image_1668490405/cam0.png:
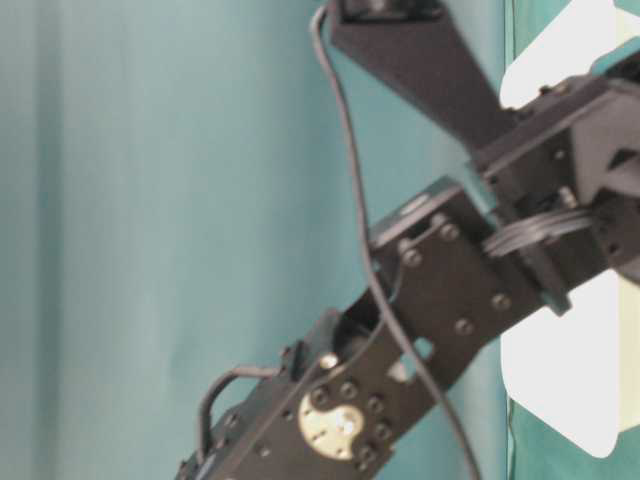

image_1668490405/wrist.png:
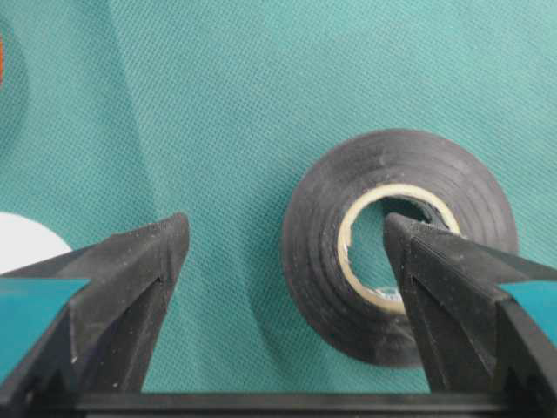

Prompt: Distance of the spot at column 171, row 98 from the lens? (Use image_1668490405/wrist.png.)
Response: About 0.184 metres

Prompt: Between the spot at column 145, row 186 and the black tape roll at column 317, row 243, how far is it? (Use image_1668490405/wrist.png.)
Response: About 0.061 metres

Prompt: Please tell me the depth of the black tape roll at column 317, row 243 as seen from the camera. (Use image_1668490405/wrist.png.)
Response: About 0.162 metres

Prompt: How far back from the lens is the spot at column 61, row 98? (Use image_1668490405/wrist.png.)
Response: About 0.184 metres

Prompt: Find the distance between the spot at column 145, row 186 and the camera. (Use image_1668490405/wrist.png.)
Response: About 0.182 metres

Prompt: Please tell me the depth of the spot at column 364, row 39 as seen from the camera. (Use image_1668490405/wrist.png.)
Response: About 0.184 metres

